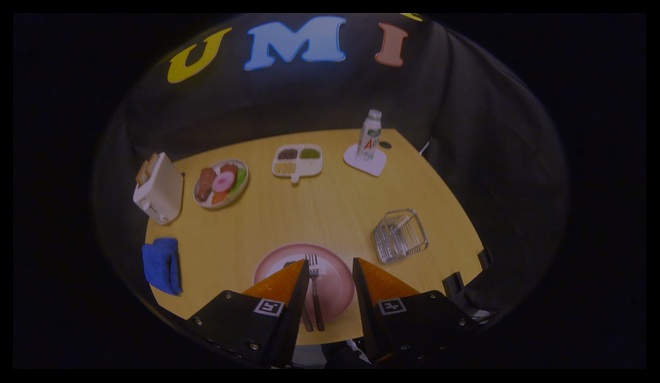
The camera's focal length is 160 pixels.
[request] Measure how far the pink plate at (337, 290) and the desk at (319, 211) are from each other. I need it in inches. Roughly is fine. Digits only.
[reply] 9
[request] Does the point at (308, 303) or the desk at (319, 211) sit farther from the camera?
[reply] desk at (319, 211)
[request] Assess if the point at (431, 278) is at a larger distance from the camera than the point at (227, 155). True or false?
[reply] false
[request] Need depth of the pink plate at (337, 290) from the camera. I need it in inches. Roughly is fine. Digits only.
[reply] 10
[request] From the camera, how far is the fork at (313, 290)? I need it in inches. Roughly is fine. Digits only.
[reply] 10
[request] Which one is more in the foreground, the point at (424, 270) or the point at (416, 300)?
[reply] point at (416, 300)
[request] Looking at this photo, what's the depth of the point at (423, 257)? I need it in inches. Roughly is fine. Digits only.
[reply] 13
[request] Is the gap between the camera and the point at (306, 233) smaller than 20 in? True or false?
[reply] true
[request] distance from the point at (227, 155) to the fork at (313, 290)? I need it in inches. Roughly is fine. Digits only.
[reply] 24
